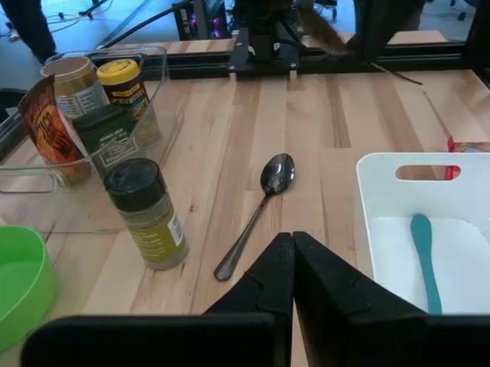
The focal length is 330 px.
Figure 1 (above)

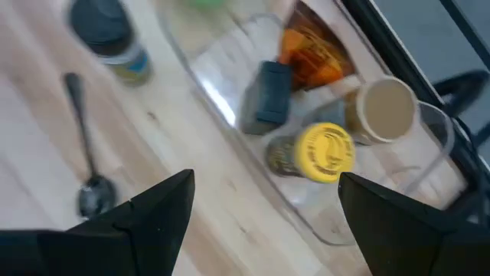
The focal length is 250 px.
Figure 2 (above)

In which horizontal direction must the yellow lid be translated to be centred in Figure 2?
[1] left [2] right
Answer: 1
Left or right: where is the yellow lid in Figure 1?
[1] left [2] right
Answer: 1
